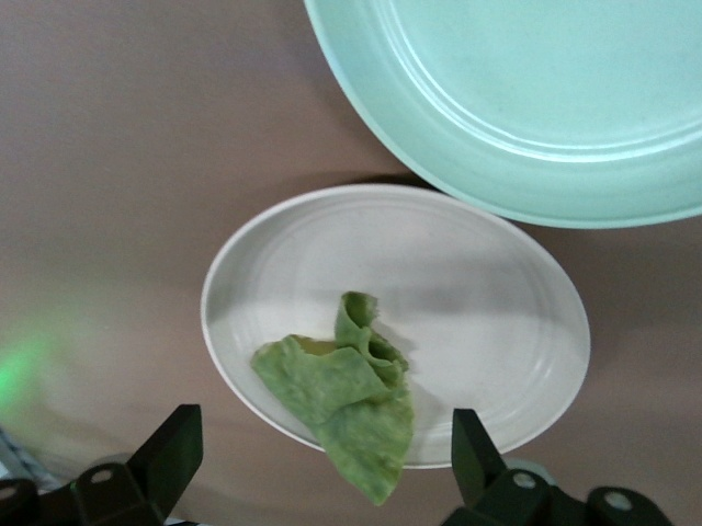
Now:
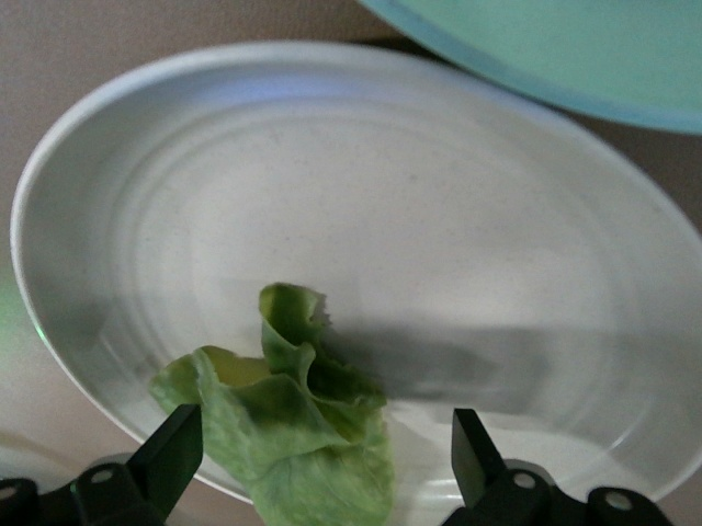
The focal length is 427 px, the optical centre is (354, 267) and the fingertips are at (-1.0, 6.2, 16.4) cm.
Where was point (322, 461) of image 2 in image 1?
[367, 408]
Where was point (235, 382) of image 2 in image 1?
[318, 353]
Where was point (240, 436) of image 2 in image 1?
[314, 393]
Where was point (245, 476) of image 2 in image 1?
[315, 421]
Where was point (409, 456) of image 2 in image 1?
[422, 405]
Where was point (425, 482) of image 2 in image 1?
[431, 424]
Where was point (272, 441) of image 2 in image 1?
[339, 392]
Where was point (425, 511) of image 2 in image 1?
[431, 446]
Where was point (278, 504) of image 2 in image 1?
[336, 440]
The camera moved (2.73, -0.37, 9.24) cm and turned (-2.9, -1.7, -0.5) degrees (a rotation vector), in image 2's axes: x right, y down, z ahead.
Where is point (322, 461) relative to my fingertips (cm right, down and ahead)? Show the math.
Match in image 1: (367, 408)
Lens distortion: small
Without the rotation = (367, 408) rotated by (2.9, 1.7, 0.5) degrees = (378, 385)
Shift in y = 385 − 461 = -76 px
Pixels from centre = 385 − 267 = 118 px
Depth = (focal length × move down − pixels from centre × move ahead) ÷ shift = (427 × (-0.37) − 118 × 9.24) ÷ (-76) = (-157.99 − 1090.32) ÷ (-76) = -1248.31 ÷ (-76) = 16.4 cm
Right of the camera = (x − centre x) × depth ÷ focal length = (322 − 354) × 16.4 ÷ 427 = -1.2 cm
Down from the camera = (y − centre y) × depth ÷ focal length = (461 − 267) × 16.4 ÷ 427 = 7.5 cm
Offset = (right, down, depth) − fingertips = (-1.2, 7.5, 16.4) − (-1.0, 6.2, 16.4) = (-0.2, 1.3, 0.0) cm
Is that point where the fingertips would close? maybe
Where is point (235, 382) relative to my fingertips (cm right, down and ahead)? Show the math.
Match in image 1: (318, 353)
Lens distortion: small
Without the rotation = (318, 353) rotated by (2.9, 1.7, 0.5) degrees = (330, 330)
Shift in x = 330 − 235 = 95 px
Pixels from centre = 330 − 354 = -24 px
Depth = (focal length × move right − pixels from centre × move ahead) ÷ shift = (427 × 2.73 − (-24) × 9.24) ÷ 95 = (1165.71 − (-221.76)) ÷ 95 = 1387.47 ÷ 95 = 14.6 cm
Right of the camera = (x − centre x) × depth ÷ focal length = (235 − 354) × 14.6 ÷ 427 = -4.1 cm
Down from the camera = (y − centre y) × depth ÷ focal length = (382 − 267) × 14.6 ÷ 427 = 3.9 cm
Offset = (right, down, depth) − fingertips = (-4.1, 3.9, 14.6) − (-1.0, 6.2, 16.4) = (-3.1, -2.3, -1.8) cm
Is that point where the fingertips would close? no
